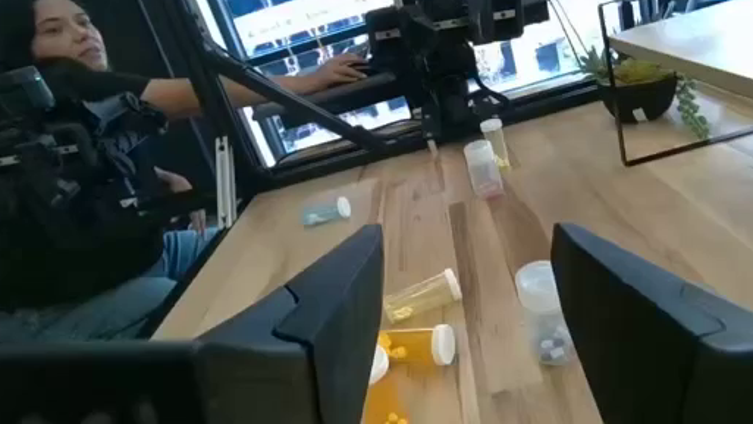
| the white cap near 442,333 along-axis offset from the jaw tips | 169 mm |
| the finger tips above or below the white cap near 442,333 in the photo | above |
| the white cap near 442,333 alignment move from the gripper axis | left: 4 mm; down: 171 mm |
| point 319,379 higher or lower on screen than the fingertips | lower |
